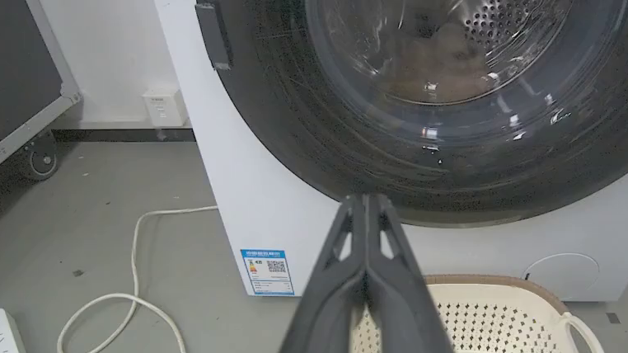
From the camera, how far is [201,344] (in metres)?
0.674

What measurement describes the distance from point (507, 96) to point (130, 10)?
0.940 m

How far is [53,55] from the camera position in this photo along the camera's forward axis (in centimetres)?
111.2

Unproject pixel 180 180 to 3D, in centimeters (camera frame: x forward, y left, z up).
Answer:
(106.8, 33.2, -1.1)

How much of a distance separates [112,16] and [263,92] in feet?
2.685

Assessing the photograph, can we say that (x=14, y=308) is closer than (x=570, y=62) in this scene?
No

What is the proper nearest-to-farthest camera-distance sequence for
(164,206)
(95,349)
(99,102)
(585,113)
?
1. (585,113)
2. (95,349)
3. (164,206)
4. (99,102)

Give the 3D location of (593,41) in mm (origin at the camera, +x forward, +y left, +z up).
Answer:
(377, -287, 140)

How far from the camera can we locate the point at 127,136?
4.159 feet

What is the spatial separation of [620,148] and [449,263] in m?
0.282

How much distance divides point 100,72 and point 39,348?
0.723 m

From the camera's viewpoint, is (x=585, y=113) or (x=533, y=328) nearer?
(x=585, y=113)

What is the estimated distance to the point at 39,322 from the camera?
0.766m

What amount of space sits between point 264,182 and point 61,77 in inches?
34.89

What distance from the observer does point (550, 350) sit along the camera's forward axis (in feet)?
1.555

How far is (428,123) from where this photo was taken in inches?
18.83

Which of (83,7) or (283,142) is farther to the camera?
(83,7)

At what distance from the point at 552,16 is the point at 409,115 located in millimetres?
188

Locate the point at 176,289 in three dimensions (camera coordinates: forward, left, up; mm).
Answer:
(777, 249, -209)

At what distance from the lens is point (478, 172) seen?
43.5 cm

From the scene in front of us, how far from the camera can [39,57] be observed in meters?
1.075

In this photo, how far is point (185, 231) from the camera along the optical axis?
90.5cm

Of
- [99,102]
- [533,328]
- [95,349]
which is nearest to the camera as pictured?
[533,328]
